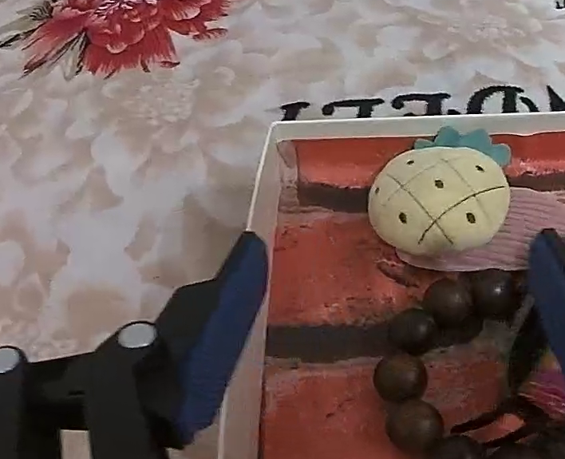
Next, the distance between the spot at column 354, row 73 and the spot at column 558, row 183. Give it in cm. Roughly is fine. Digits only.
16
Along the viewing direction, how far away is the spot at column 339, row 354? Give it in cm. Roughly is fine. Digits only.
19
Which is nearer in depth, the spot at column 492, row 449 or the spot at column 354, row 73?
spot at column 492, row 449
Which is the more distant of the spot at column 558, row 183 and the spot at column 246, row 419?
spot at column 558, row 183
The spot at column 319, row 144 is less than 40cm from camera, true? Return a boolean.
True
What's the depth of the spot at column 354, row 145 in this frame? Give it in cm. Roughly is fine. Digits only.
24
